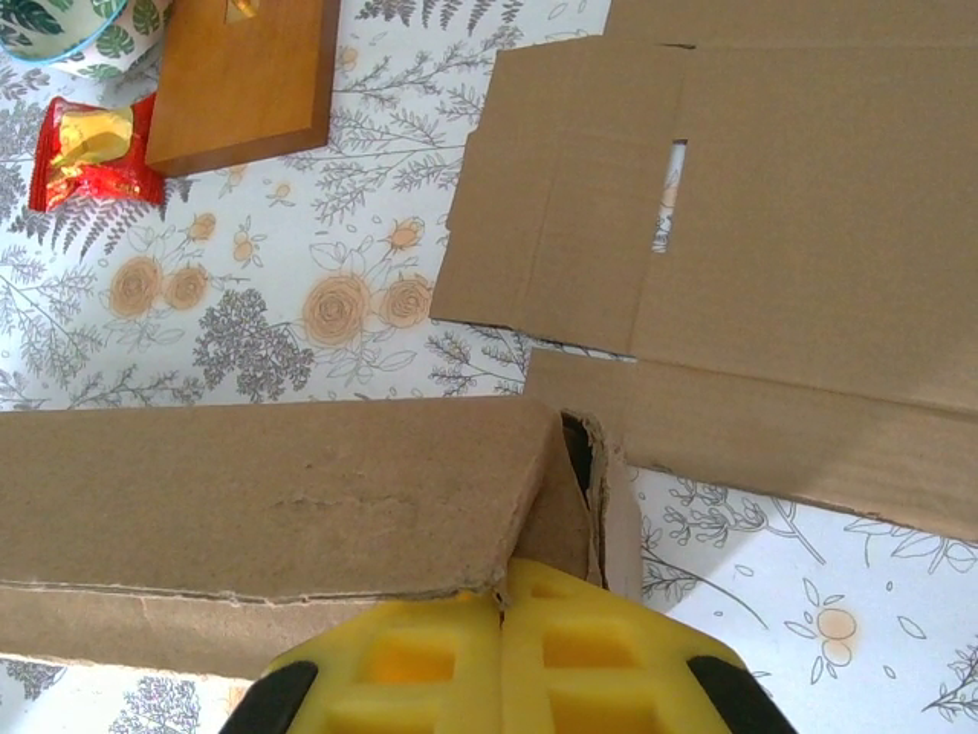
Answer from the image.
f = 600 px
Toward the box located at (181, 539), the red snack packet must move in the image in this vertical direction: down.
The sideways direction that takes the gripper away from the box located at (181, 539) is right.
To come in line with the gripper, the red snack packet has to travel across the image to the right.
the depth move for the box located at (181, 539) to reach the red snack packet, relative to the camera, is farther
